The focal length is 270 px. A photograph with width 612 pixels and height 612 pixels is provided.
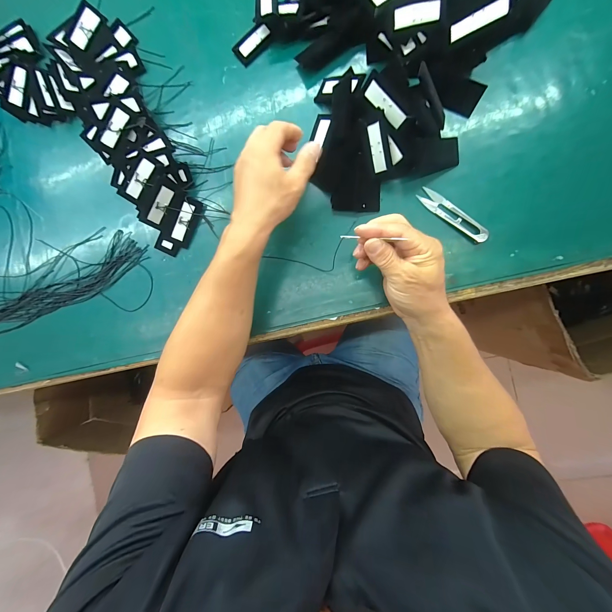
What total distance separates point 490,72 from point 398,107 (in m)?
0.158

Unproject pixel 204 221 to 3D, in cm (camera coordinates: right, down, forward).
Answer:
(-15.6, -13.0, 41.3)

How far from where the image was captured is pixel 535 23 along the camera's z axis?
0.344 meters

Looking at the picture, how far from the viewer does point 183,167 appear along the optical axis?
0.401 meters

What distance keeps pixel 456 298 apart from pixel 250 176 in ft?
0.980

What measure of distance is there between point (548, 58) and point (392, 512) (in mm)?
553

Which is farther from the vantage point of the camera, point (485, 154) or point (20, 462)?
point (20, 462)

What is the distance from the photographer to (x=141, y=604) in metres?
0.167

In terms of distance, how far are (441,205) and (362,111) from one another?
0.156 m

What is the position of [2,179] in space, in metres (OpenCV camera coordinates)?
(-0.527, -0.220, 0.465)

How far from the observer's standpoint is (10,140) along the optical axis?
1.534 feet

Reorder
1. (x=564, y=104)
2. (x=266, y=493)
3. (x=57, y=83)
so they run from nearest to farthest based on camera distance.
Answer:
(x=266, y=493) < (x=564, y=104) < (x=57, y=83)

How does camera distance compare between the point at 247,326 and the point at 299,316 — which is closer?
the point at 247,326

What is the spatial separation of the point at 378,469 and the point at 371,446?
0.139 feet

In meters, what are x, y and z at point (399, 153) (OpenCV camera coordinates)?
(0.116, -0.190, 0.334)

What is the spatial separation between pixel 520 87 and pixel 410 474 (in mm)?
488

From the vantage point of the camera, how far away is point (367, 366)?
56.6 centimetres

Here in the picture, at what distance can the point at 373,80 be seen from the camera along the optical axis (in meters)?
0.314

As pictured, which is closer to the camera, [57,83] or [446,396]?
[446,396]

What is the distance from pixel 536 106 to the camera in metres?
0.343

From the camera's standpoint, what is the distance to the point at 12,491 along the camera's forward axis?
0.982 meters

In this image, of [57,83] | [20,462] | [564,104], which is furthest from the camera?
[20,462]

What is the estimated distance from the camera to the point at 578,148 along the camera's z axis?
339 mm
